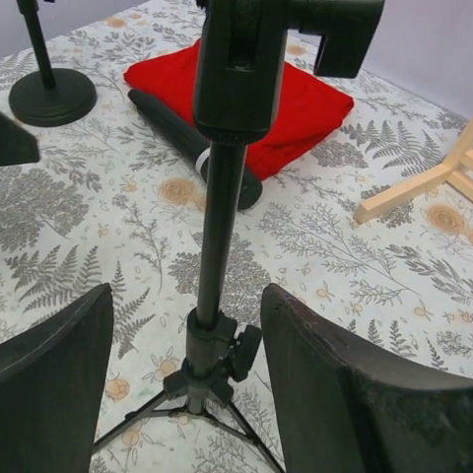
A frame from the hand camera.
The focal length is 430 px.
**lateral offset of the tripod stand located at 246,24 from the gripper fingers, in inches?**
It's 0.5 inches right.

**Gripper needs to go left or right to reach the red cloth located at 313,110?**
My answer: right.

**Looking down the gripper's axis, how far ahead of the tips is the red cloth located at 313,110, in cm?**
Looks like 37.2 centimetres.

